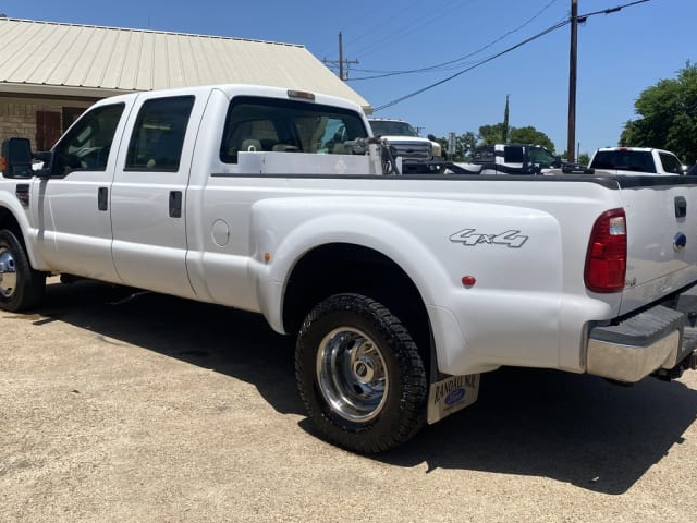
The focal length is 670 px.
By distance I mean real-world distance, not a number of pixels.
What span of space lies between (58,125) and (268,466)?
9403 mm

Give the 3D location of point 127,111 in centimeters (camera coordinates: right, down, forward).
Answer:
(-170, -116, 514)

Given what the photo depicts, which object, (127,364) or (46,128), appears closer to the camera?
(127,364)

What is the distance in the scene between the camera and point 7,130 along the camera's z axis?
10798 mm

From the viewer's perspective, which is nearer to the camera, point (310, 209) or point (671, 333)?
point (671, 333)

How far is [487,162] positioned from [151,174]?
2.41 meters

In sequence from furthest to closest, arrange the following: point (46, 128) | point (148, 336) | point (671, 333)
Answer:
point (46, 128) > point (148, 336) > point (671, 333)

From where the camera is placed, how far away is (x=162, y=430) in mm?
3794

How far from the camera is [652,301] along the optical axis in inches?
128

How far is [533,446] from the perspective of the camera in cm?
368

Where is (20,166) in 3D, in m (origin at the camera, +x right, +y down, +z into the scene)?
(-2.84, -0.83, 5.81)

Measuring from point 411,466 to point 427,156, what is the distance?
25.6 feet

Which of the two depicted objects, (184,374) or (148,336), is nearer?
(184,374)

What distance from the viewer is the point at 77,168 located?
18.2ft

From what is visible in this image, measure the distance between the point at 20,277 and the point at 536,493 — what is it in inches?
200

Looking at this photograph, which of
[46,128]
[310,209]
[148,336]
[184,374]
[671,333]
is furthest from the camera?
[46,128]

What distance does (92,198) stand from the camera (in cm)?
526

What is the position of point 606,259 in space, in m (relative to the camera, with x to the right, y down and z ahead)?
(1.06, -0.01, 2.73)

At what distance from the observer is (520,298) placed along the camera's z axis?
2873 millimetres

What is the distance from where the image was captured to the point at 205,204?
4.31 meters

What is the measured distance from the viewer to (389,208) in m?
3.25

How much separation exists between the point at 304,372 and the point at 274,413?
1.83 feet

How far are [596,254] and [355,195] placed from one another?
128cm
